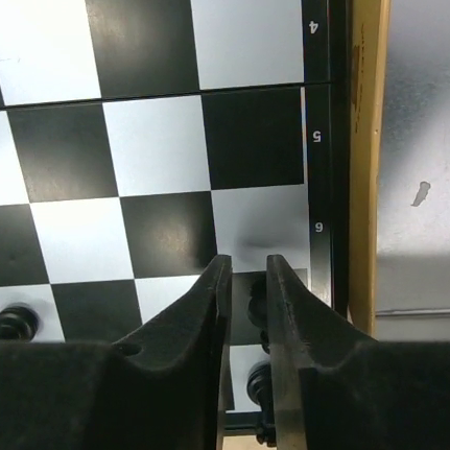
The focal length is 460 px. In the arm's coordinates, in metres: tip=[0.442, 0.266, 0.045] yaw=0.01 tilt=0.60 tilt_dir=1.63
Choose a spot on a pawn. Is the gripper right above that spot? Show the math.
Pawn: pixel (16, 321)
Going straight down, the gripper lands at: (250, 249)
Gap right in the picture ≈ -0.086 m
Gap up in the picture ≈ -0.028 m
Picture right, in the arm's axes = (cos(yaw), sin(yaw)) = (cos(0.01), sin(0.01)) = (1.000, 0.010)
Picture up, in the arm's axes = (-sin(yaw), cos(yaw)) = (-0.010, 1.000)
Move = gap right × picture right + gap up × picture up = -0.086 × (1.000, 0.010) + (-0.028) × (-0.010, 1.000) = (-0.086, -0.029) m
Goal = tip + move = (0.442, 0.266) + (-0.086, -0.029) = (0.356, 0.237) m
Distance to move = √((-0.086)² + (-0.029)²) = 0.091 m
Lined up (within 0.02 m)? 0.091 ≥ 0.02, so no
